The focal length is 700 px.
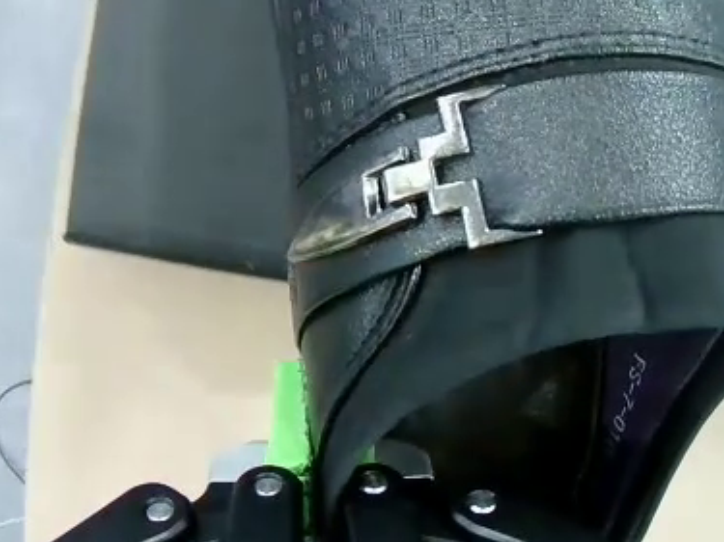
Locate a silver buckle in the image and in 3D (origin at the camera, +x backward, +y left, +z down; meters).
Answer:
[416,182], at (-0.092, -0.007, -0.012)

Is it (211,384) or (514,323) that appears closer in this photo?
(514,323)

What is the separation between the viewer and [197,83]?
0.26 m

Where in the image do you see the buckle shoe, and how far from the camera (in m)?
[510,35], 0.091 m

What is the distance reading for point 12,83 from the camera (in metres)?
1.10

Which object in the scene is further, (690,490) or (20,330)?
(20,330)

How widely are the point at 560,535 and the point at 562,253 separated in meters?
0.04

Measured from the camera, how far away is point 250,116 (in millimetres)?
267

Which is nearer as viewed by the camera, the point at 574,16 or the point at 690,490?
the point at 574,16

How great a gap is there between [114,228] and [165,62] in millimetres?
71

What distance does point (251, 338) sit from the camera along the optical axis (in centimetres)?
34.9

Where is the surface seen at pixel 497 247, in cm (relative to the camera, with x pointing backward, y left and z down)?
(-9.0, -1.8, -0.3)

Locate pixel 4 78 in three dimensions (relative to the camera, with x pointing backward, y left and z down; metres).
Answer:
(-1.099, 0.637, -0.341)

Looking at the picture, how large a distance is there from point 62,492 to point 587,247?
0.34 m

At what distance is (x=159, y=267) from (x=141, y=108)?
10.1cm

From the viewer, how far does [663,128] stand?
87 mm

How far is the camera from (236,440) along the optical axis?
1.154 feet

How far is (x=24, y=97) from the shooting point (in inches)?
43.63

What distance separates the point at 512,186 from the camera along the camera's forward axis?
8.9 centimetres
